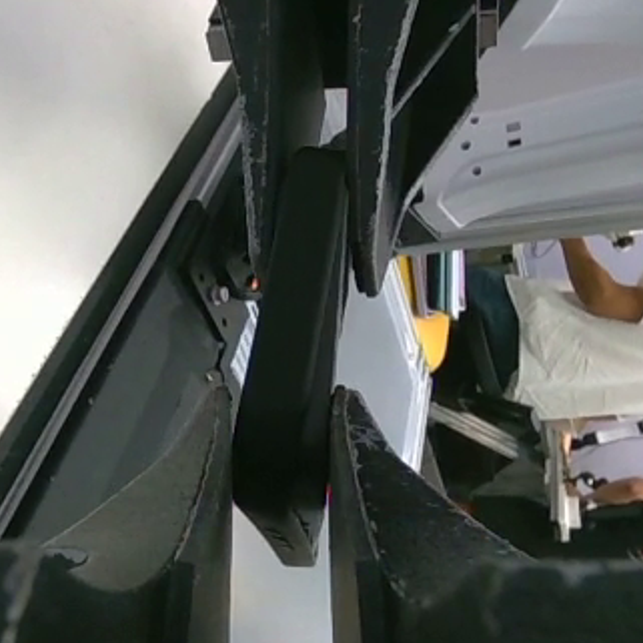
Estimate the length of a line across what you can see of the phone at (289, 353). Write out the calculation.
Physical span ≈ 1.5 cm
Edges: (253, 349), (334, 358)
Apparent span = sqrt((334 - 253)^2 + (358 - 349)^2) = 81 px
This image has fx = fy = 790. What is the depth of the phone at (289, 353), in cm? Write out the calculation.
Distance = focal length * physical span / apparent span = 790 * 1.5 / 81 = 14.6 cm
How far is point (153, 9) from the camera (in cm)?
50.3
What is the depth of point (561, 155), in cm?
45.1
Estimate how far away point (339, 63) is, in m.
0.197
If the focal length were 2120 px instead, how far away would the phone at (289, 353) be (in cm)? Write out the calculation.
Distance = focal length * physical span / apparent span = 2120 * 1.5 / 81 = 39.3 cm
